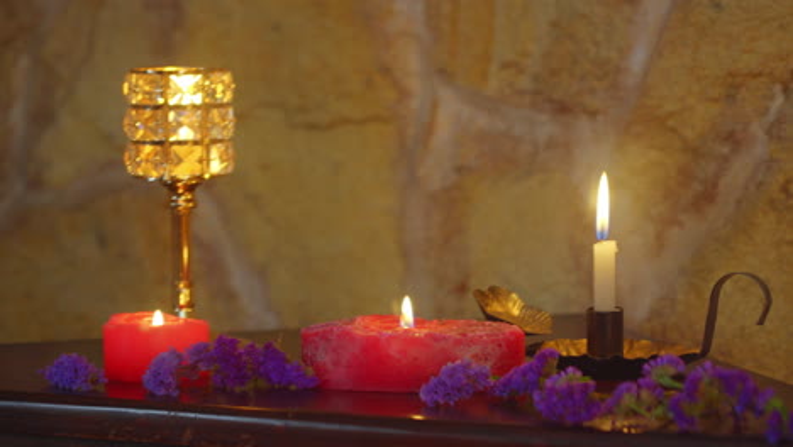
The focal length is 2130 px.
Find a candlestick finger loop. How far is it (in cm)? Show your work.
Pixel: (715, 307)
Edge pixels: (700, 349), (759, 278)
Size in the image = √((759 - 700)² + (349 - 278)²) = 92 px
Real size ≈ 6.4 cm
Distance from the camera = focal length × real size / size in the image = 2130 × 6.4 / 92 = 148.2 cm
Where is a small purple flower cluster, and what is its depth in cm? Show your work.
Pixel: (227, 368)
Edge pixels: (146, 371), (314, 376)
Size in the image = √((314 - 146)² + (376 - 371)²) = 168 px
Real size ≈ 11.3 cm
Distance from the camera = focal length × real size / size in the image = 2130 × 11.3 / 168 = 143.3 cm
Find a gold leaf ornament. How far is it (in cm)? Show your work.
Pixel: (512, 310)
Edge pixels: (473, 292), (551, 329)
Size in the image = √((551 - 473)² + (329 - 292)²) = 86 px
Real size ≈ 6.5 cm
Distance from the camera = focal length × real size / size in the image = 2130 × 6.5 / 86 = 161.0 cm
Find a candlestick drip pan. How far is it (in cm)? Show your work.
Pixel: (614, 363)
Edge pixels: (527, 353), (700, 358)
Size in the image = √((700 - 527)² + (358 - 353)²) = 173 px
Real size ≈ 11.8 cm
Distance from the camera = focal length × real size / size in the image = 2130 × 11.8 / 173 = 145.3 cm
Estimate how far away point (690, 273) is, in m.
1.785
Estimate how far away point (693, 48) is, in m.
1.760
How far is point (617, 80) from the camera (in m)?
1.807
